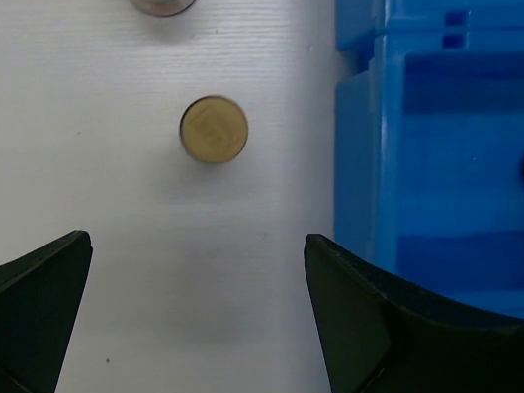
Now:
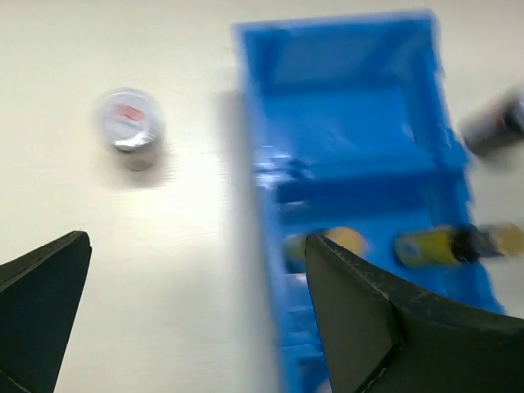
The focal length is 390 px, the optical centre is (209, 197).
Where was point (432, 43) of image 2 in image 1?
out of view
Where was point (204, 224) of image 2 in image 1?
[258, 108]
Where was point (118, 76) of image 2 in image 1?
out of view
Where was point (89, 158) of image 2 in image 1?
out of view
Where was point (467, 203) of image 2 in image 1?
out of view
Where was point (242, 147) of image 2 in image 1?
out of view
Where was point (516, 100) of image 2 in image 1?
out of view
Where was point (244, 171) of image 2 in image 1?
[327, 25]
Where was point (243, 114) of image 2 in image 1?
out of view
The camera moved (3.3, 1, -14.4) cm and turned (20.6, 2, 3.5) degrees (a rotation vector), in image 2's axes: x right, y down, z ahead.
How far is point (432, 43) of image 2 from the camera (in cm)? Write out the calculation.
Same point in image 1: out of view, so can't triangulate
Depth by eye ≈ 42.5 cm
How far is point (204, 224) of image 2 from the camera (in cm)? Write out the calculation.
Same point in image 1: (258, 108)
Lens distortion: small
Corrected for the turn = (258, 108) rotated by (-20.6, -2, -3.5) degrees = (242, 248)
Disparity in x = 242 - 204 = 38 px
Pixels from centre = 242 - 209 = 33 px
Depth = (focal length * move right - pixels from centre * move ahead) / disparity = (390 * 3.3 - 33 * (-14.4)) / 38 = (1287 - (-475.2)) / 38 = 1762.2 / 38 = 46.4 cm
